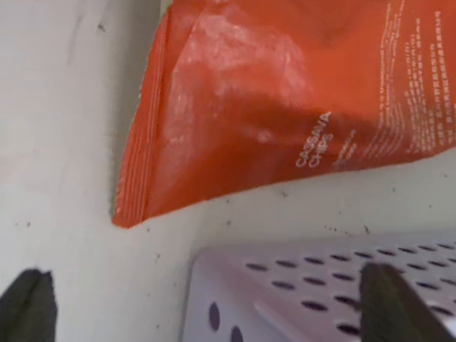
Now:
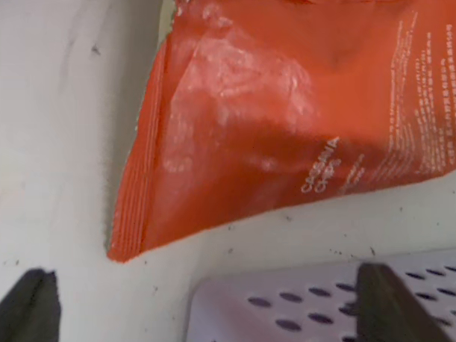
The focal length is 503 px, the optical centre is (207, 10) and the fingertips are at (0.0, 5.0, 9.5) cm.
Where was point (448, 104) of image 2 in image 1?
[438, 88]
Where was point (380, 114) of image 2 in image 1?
[371, 92]
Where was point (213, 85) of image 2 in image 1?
[211, 58]
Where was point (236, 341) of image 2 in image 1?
[235, 300]
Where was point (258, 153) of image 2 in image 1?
[254, 125]
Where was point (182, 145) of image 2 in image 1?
[182, 116]
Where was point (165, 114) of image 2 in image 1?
[166, 86]
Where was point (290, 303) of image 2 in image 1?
[286, 268]
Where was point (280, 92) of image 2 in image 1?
[275, 67]
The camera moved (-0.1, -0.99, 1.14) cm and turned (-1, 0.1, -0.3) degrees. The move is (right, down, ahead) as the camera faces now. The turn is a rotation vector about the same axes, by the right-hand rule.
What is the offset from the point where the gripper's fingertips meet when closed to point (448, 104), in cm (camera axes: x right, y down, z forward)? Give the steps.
In image 1: (438, 88)
Lens distortion: small
Without the rotation = (438, 88) rotated by (1, -0.1, 0.3) degrees = (436, 80)
Shift in y = 80 − 104 = -24 px
Pixels from centre = 80 − 10 = 70 px
Depth = (focal length × move down − pixels from centre × move ahead) / shift = (503 × (-0.99) − 70 × 1.14) / (-24) = (-497.97 − 79.8) / (-24) = -577.77 / (-24) = 24.1 cm
Right of the camera ≈ 11.6 cm
Down from the camera ≈ 4.3 cm
From the fingertips = (right, down, depth) − fingertips = (11.6, 4.3, 24.1) − (0.0, 5.0, 9.5) = (11.6, -0.7, 14.6) cm
Between the fingers? no
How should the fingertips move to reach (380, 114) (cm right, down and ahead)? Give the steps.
In image 1: (371, 92)
Lens distortion: small
Without the rotation = (371, 92) rotated by (1, -0.1, 0.3) degrees = (369, 84)
Shift in y = 84 − 114 = -30 px
Pixels from centre = 84 − 10 = 74 px
Depth = (focal length × move down − pixels from centre × move ahead) / shift = (503 × (-0.99) − 74 × 1.14) / (-30) = (-497.97 − 84.36) / (-30) = -582.33 / (-30) = 19.4 cm
Right of the camera ≈ 6.7 cm
Down from the camera ≈ 3.8 cm
From the fingertips = (right, down, depth) − fingertips = (6.7, 3.8, 19.4) − (0.0, 5.0, 9.5) = (6.7, -1.2, 9.9) cm
Between the fingers? no
